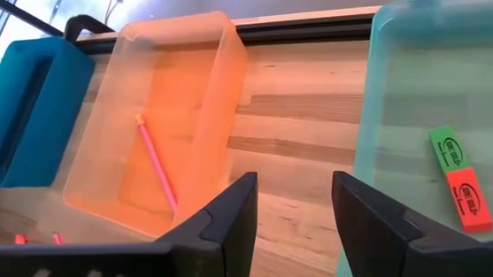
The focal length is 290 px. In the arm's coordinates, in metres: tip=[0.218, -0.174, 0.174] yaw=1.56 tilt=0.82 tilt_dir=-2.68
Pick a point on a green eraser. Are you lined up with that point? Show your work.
Green eraser: pixel (449, 152)
Going straight down, the gripper lands at: (371, 215)
Offset right in the image ~ 0.071 m
Offset up in the image ~ 0.049 m
Image right, in the arm's axes = (cos(yaw), sin(yaw)) = (cos(1.56), sin(1.56)) = (0.011, 1.000)
Image up, in the arm's axes = (-sin(yaw), cos(yaw)) = (-1.000, 0.011)
Move = offset right * image right + offset up * image up = 0.071 * (0.011, 1.000) + 0.049 * (-1.000, 0.011) = (-0.048, 0.072) m
New position = tip + move = (0.218, -0.174) + (-0.048, 0.072) = (0.170, -0.102) m
Length of the move = sqrt((-0.048)**2 + 0.072**2) = 0.087 m
Lined up (within 0.02 m)? 0.087 >= 0.02, so no
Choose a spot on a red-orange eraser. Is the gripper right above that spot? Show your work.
Red-orange eraser: pixel (469, 201)
Going straight down, the gripper lands at: (371, 215)
Offset right in the image ~ 0.078 m
Offset up in the image ~ 0.008 m
Image right, in the arm's axes = (cos(yaw), sin(yaw)) = (cos(1.56), sin(1.56)) = (0.011, 1.000)
Image up, in the arm's axes = (-sin(yaw), cos(yaw)) = (-1.000, 0.011)
Move = offset right * image right + offset up * image up = 0.078 * (0.011, 1.000) + 0.008 * (-1.000, 0.011) = (-0.007, 0.078) m
New position = tip + move = (0.218, -0.174) + (-0.007, 0.078) = (0.211, -0.096) m
Length of the move = sqrt((-0.007)**2 + 0.078**2) = 0.078 m
Lined up (within 0.02 m)? 0.078 >= 0.02, so no
